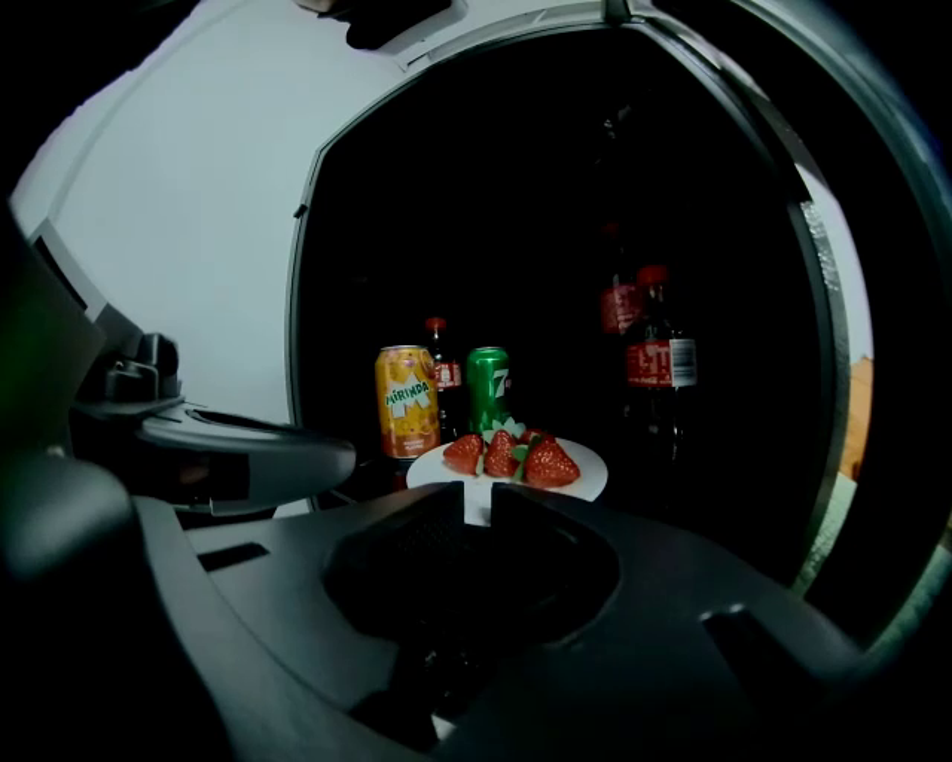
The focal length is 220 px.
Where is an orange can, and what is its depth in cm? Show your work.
Position in the image: (405, 401)
Endpoints: (378, 404), (436, 400)
Size in the image = sqrt((436 - 378)^2 + (404 - 400)^2) = 58 px
Physical size: about 5.7 cm
Depth = focal length * physical size / size in the image = 220 * 5.7 / 58 = 21.6 cm
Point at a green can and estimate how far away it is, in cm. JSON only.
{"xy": [487, 392], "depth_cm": 27.4}
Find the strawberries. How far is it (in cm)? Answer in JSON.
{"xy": [512, 459], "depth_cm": 15.3}
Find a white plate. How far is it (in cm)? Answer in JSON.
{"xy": [582, 481], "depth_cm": 13.2}
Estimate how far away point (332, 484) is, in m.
0.094
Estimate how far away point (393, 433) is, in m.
0.206
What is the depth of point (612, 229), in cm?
18.8
